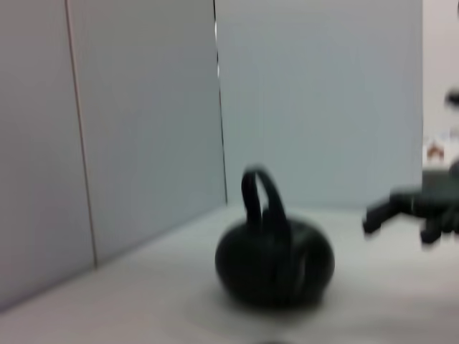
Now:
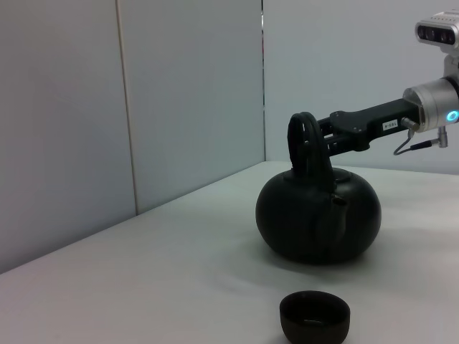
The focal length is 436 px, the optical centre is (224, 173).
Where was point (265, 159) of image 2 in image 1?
[226, 201]
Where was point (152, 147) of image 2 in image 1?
[110, 197]
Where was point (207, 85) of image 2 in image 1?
[165, 133]
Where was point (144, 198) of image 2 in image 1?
[102, 250]
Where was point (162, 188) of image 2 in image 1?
[121, 238]
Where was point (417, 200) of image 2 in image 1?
[370, 240]
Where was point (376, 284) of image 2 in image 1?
[334, 330]
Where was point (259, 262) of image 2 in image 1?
[220, 313]
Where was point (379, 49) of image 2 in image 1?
[327, 97]
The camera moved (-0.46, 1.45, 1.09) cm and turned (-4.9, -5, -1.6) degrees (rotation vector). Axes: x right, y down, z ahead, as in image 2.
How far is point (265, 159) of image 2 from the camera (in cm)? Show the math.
In image 1: (226, 201)
Lens distortion: small
With the camera's turn undone = (226, 201) rotated by (4.9, 5, 1.6) degrees = (264, 164)
Shift in y = 164 - 159 = 5 px, too small to triangulate
Depth ~ 97.5 cm
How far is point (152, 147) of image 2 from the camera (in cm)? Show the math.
In image 1: (110, 197)
Lens distortion: small
With the camera's turn undone = (110, 197) rotated by (4.9, 5, 1.6) degrees = (150, 157)
Shift in y = 157 - 147 = 10 px
Pixels from centre = 157 - 173 = -16 px
Depth = (focal length * move down - pixels from centre * move ahead) / shift = (436 * 1.45 - (-16) * 1.09) / 10 = (632.2 - (-17.44)) / 10 = 649.64 / 10 = 65.0 cm
